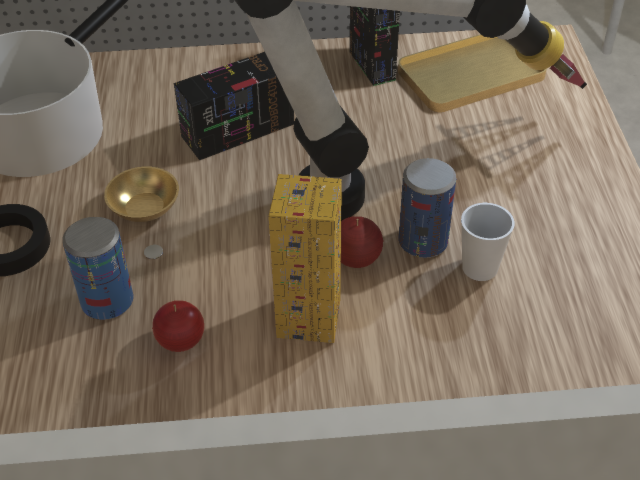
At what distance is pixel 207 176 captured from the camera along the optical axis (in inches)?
54.48

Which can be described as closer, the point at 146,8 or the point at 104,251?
the point at 104,251

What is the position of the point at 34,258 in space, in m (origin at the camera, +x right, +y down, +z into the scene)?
(-0.371, 0.024, 1.262)

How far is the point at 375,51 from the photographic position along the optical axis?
58.18 inches

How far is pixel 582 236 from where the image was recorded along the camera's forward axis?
129.6 cm

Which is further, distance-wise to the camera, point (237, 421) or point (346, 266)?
point (346, 266)

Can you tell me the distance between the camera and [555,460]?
59.5 cm

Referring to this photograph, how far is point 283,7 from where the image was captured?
1048mm

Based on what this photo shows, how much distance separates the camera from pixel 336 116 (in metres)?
1.214

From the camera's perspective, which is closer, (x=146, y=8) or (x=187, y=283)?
(x=187, y=283)

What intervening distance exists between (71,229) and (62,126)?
0.262 m

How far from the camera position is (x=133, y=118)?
1475 millimetres

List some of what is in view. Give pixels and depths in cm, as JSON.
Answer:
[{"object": "box", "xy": [231, 106], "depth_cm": 137.2}, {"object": "tray", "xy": [466, 72], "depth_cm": 154.3}]

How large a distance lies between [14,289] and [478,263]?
0.590 metres

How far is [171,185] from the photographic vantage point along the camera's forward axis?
134.0 cm

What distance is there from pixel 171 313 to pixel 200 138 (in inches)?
13.20

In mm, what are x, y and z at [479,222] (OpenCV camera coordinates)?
(203, -22, 1234)

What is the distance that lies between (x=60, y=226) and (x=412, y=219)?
1.568 ft
